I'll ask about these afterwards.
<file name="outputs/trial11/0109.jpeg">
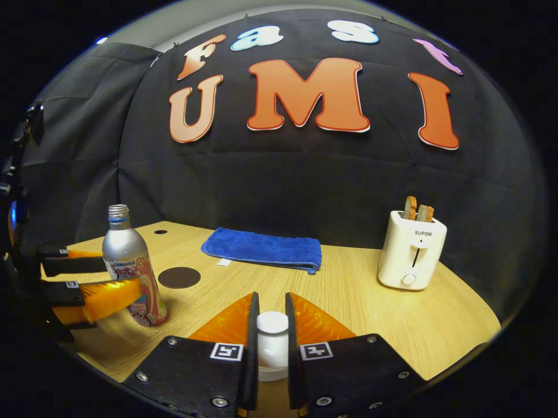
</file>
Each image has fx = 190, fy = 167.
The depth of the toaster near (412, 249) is 10.6 inches.
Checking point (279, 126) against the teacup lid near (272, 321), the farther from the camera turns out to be point (279, 126).
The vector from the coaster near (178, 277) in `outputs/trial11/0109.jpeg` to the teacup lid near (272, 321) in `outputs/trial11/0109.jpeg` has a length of 12.5 inches.
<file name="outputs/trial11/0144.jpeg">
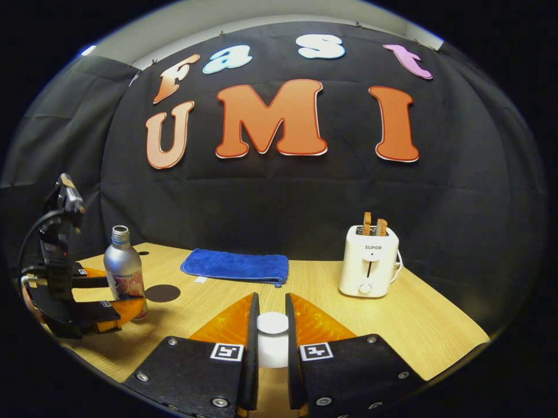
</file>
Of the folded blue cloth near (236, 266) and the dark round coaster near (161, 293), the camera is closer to the dark round coaster.
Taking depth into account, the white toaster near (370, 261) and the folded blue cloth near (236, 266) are 14.8 inches apart.
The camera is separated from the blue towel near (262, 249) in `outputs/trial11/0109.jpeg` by 19.3 inches.
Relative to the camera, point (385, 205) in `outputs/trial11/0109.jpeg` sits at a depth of 18.3 inches.
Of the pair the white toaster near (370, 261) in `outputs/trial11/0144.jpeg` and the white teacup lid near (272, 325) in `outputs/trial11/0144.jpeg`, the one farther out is the white toaster.
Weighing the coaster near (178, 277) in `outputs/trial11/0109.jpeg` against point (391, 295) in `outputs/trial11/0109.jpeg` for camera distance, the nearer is point (391, 295) in `outputs/trial11/0109.jpeg`.
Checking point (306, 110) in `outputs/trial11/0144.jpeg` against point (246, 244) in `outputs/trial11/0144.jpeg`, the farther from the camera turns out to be point (246, 244) in `outputs/trial11/0144.jpeg`.
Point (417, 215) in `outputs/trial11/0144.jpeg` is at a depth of 18.6 inches.
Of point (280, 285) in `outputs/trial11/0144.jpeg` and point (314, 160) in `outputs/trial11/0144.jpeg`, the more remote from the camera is point (314, 160) in `outputs/trial11/0144.jpeg`.
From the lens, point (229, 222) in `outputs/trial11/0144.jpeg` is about 24.3 inches away.
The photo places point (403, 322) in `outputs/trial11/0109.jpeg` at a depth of 7.6 inches.
